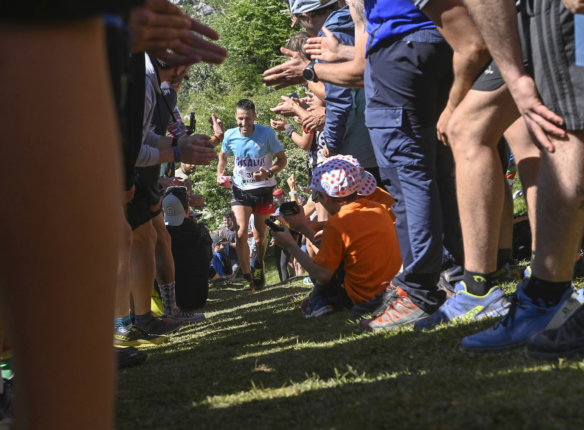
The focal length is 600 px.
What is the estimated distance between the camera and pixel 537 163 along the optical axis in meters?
3.13

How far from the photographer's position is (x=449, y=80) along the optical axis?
3.15 m

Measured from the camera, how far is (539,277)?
6.54 ft

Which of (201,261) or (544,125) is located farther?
(201,261)

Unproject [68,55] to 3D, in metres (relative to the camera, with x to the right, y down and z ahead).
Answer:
(-0.30, -0.22, 0.81)

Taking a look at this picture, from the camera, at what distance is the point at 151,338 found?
4.12 meters

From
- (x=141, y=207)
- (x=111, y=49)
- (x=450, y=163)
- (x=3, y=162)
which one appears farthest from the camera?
(x=141, y=207)

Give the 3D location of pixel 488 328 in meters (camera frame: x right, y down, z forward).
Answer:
(0.69, 0.40, 2.12)

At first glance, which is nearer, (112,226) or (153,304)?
(112,226)

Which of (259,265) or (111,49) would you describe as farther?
(259,265)

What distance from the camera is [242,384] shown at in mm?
2135

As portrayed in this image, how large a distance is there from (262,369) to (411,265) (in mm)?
1052

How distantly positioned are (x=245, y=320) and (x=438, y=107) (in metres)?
2.29

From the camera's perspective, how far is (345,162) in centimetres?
428

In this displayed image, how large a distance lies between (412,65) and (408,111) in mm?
221

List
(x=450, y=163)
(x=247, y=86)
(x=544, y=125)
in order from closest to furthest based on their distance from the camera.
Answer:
(x=544, y=125), (x=450, y=163), (x=247, y=86)

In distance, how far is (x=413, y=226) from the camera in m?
3.03

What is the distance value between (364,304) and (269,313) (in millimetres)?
1339

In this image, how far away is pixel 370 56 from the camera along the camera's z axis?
3.13m

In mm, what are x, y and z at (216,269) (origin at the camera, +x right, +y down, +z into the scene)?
(-1951, 1413, 15547)

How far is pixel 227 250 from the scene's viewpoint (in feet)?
50.3

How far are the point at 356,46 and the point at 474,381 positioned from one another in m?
2.26

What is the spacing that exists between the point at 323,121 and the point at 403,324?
10.6ft
